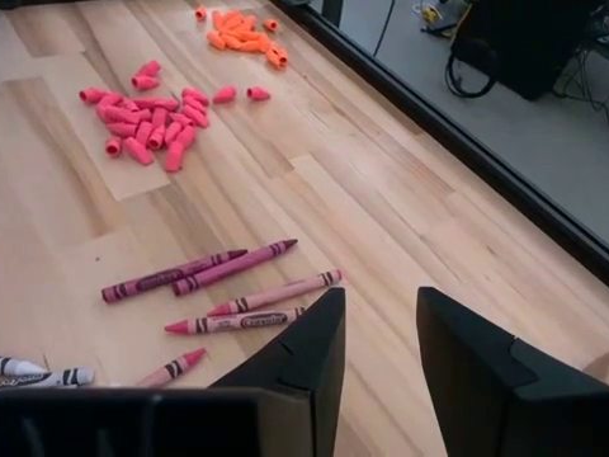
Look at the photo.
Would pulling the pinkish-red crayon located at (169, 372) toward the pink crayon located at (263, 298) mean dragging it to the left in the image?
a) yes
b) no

b

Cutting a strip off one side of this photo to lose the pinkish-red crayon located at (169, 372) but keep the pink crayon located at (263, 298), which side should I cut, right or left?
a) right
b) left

b

